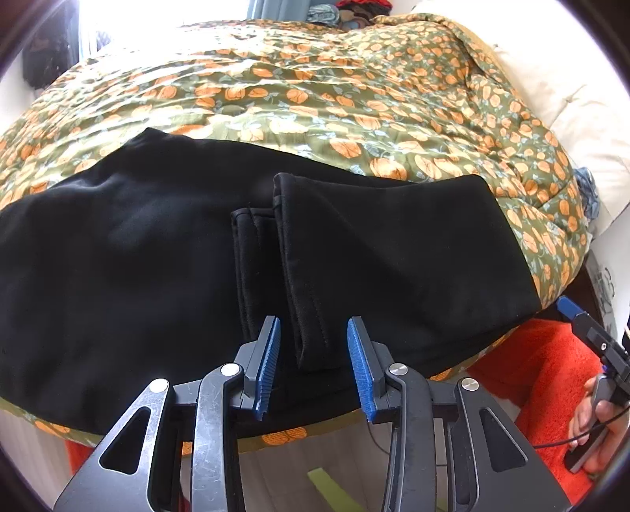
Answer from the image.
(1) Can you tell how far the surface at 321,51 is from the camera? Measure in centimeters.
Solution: 55.4cm
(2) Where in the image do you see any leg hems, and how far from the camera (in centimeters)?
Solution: 311,335, 11.9cm
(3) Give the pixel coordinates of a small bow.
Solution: This image doesn't seem to have a small bow in it.
